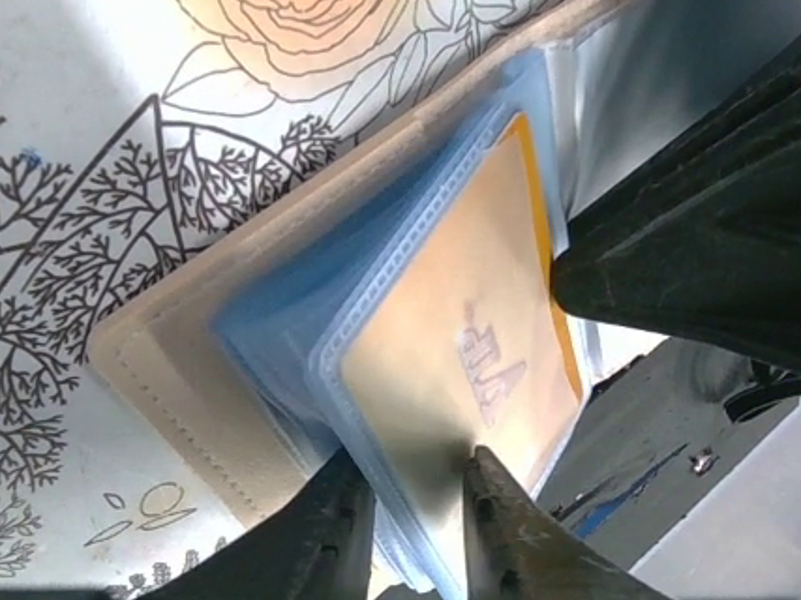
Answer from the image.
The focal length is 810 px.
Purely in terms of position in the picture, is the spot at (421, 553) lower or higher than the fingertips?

lower

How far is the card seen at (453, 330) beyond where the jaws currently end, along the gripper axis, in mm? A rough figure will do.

7

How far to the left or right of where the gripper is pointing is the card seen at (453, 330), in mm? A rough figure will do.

7 right

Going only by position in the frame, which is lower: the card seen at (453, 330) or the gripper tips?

the gripper tips

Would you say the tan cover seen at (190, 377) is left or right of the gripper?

left

